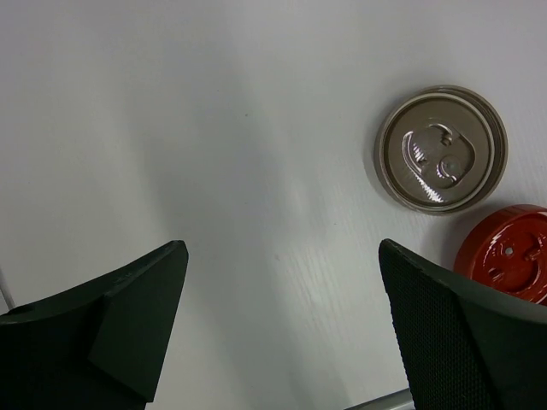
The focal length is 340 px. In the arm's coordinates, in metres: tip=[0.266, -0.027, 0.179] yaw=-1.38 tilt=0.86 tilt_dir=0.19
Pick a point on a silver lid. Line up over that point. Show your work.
Silver lid: pixel (440, 147)
Where the gripper would land: (280, 224)
Gap right in the picture ≈ 0.147 m
Gap up in the picture ≈ 0.070 m
Picture right, in the arm's axes = (cos(yaw), sin(yaw)) = (cos(-1.38), sin(-1.38)) = (0.190, -0.982)
Picture up, in the arm's axes = (-sin(yaw), cos(yaw)) = (0.982, 0.190)
Move = gap right × picture right + gap up × picture up = 0.147 × (0.190, -0.982) + 0.070 × (0.982, 0.190) = (0.097, -0.131) m
New position = tip + move = (0.266, -0.027) + (0.097, -0.131) = (0.363, -0.158) m
Distance to move = √(0.097² + (-0.131)²) = 0.163 m
Lined up already (within 0.02 m)? 0.163 ≥ 0.02, so no
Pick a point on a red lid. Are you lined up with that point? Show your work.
Red lid: pixel (513, 256)
Where the gripper would land: (280, 224)
Gap right in the picture ≈ 0.207 m
Gap up in the picture ≈ -0.029 m
Picture right, in the arm's axes = (cos(yaw), sin(yaw)) = (cos(-1.38), sin(-1.38)) = (0.190, -0.982)
Picture up, in the arm's axes = (-sin(yaw), cos(yaw)) = (0.982, 0.190)
Move = gap right × picture right + gap up × picture up = 0.207 × (0.190, -0.982) + (-0.029) × (0.982, 0.190) = (0.011, -0.209) m
New position = tip + move = (0.266, -0.027) + (0.011, -0.209) = (0.277, -0.236) m
Distance to move = √(0.011² + (-0.209)²) = 0.209 m
Lined up (within 0.02 m)? 0.209 ≥ 0.02, so no
